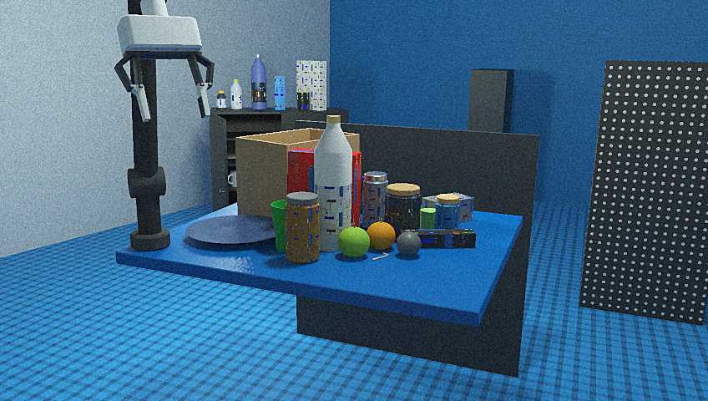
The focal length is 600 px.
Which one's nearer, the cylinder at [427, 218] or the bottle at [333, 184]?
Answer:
the bottle
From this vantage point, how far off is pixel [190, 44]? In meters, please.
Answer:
1.04 meters
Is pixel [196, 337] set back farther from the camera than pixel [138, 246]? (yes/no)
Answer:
yes
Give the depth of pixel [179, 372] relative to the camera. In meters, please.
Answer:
2.07 meters
